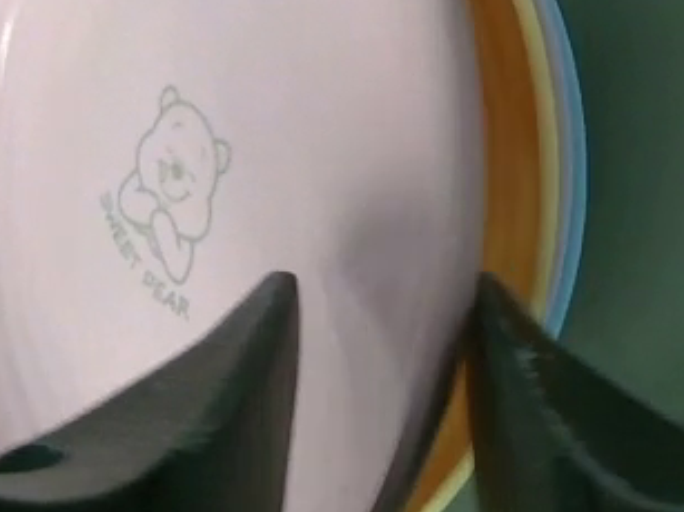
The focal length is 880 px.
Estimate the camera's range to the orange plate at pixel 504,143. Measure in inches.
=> 5.9
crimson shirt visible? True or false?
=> false
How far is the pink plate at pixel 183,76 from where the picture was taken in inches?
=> 7.5
